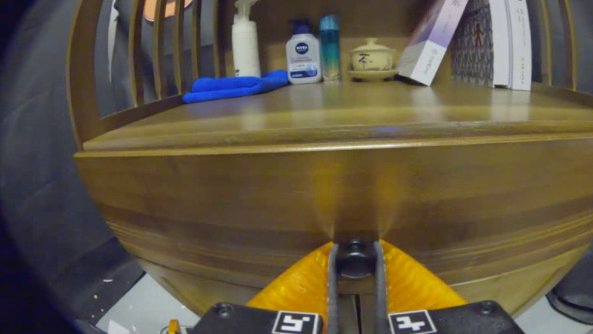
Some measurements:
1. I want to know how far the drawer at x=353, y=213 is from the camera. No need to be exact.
approx. 14 centimeters
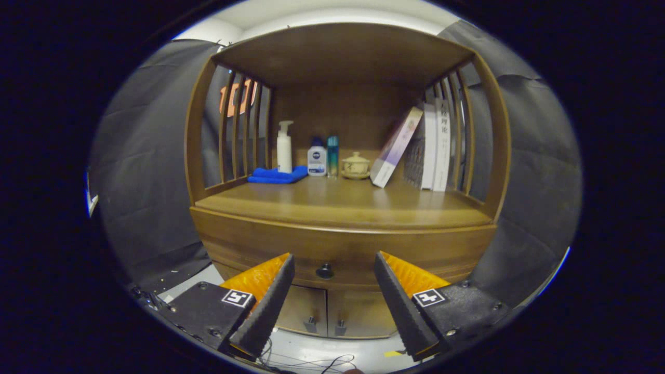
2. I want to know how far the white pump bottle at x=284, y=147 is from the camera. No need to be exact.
approx. 48 centimeters
